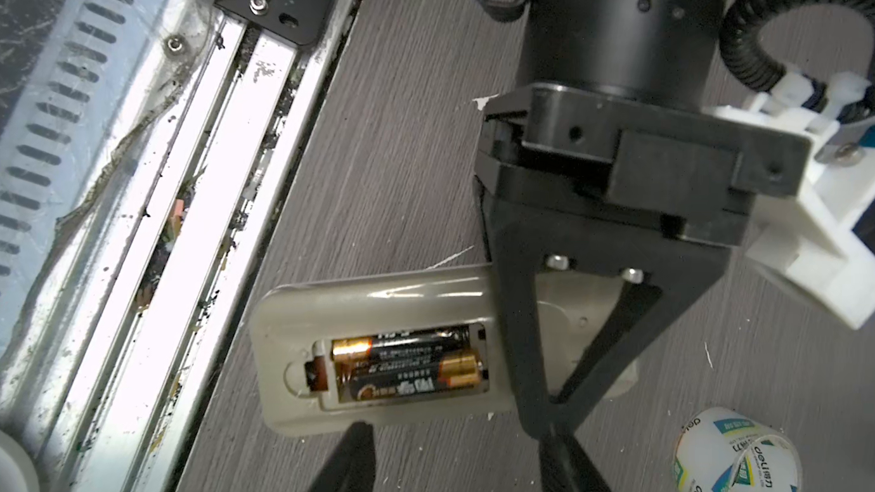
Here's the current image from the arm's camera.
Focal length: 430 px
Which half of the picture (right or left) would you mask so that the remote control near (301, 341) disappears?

left

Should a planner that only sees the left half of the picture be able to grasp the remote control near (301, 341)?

yes

